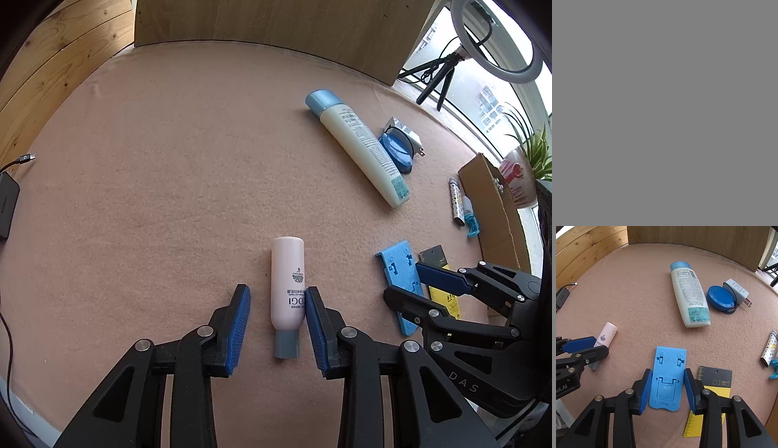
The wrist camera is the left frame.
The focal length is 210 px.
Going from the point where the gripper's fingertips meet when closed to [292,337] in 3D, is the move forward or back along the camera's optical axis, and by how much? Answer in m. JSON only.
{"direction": "back", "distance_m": 0.019}

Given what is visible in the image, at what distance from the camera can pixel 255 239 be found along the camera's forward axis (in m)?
0.141

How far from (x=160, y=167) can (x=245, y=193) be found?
0.073m

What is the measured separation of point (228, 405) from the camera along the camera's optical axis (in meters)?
0.098

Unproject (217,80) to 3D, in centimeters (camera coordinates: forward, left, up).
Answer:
(19.7, 7.2, 18.4)

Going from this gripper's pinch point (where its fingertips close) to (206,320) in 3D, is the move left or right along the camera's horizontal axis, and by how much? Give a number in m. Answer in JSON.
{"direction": "left", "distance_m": 0.043}

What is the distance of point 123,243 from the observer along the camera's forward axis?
11.8 cm

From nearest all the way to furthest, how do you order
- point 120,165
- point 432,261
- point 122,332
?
point 122,332, point 120,165, point 432,261

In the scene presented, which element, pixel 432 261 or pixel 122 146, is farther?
pixel 432 261

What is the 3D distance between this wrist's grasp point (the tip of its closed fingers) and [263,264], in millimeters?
19

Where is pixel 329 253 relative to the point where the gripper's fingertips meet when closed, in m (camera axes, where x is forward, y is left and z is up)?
(0.019, -0.038, 0.021)

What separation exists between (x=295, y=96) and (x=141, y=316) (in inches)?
10.38

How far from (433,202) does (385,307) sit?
158 millimetres

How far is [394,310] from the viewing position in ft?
0.477

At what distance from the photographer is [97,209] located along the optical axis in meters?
0.119

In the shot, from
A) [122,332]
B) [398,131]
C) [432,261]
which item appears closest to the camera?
[122,332]

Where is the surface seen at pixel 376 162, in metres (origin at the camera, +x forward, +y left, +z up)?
(0.165, -0.087, 0.064)

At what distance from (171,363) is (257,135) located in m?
0.178

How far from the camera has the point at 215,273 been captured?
5.01 inches

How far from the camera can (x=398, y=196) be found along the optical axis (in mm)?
164

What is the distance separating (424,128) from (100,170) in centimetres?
47.5

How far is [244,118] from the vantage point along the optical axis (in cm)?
18.0

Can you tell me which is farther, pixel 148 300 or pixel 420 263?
pixel 420 263

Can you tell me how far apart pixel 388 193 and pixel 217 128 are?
163 mm

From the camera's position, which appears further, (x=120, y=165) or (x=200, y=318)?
(x=120, y=165)

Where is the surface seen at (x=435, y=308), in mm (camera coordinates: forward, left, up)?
(101, -100, -47)

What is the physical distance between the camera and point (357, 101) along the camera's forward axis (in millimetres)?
245
